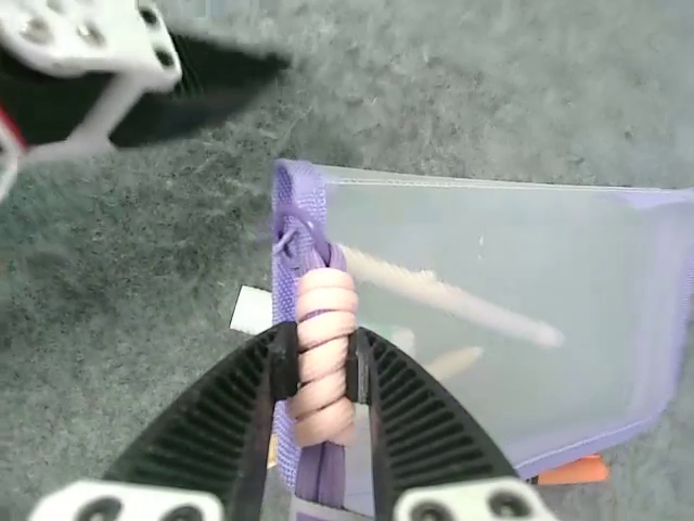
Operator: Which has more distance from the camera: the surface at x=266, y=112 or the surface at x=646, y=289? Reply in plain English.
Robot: The surface at x=646, y=289 lies farther out.
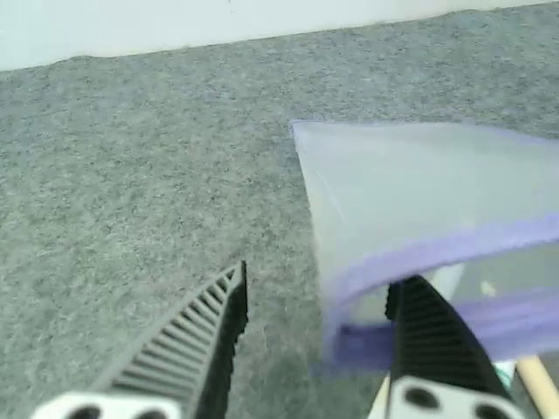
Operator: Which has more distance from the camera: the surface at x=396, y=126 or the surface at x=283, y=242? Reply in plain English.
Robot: The surface at x=396, y=126 lies farther out.
